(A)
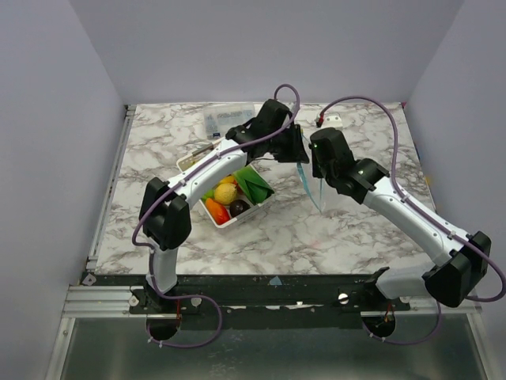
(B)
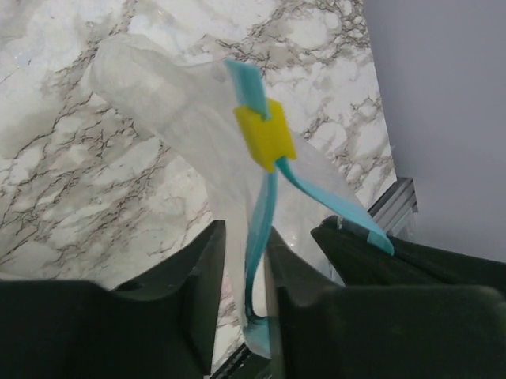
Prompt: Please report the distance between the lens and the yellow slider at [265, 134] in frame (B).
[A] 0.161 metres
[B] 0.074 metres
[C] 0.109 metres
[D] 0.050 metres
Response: [C] 0.109 metres

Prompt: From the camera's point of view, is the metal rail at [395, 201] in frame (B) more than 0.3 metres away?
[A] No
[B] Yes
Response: [B] Yes

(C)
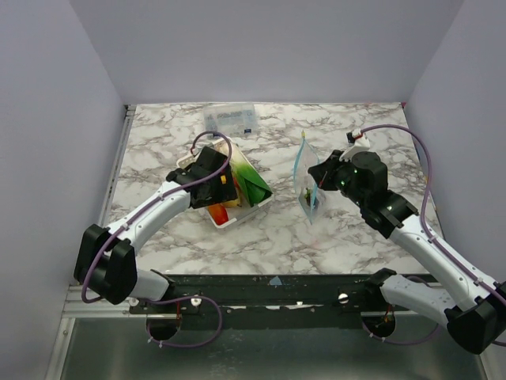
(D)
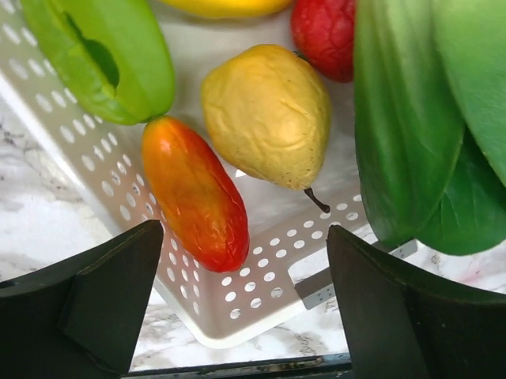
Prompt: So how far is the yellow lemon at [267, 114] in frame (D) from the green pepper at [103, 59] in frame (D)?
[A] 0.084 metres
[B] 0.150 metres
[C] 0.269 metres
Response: [A] 0.084 metres

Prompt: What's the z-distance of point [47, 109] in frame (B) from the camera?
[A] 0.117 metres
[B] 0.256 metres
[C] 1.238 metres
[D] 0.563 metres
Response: [B] 0.256 metres

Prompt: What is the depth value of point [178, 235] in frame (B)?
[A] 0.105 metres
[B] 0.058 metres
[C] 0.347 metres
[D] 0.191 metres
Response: [C] 0.347 metres

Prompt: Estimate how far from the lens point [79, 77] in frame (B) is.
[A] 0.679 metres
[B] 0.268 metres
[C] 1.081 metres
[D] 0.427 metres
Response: [B] 0.268 metres

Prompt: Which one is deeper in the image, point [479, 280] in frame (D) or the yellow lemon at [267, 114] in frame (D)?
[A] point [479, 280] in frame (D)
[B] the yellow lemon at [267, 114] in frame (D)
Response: [A] point [479, 280] in frame (D)

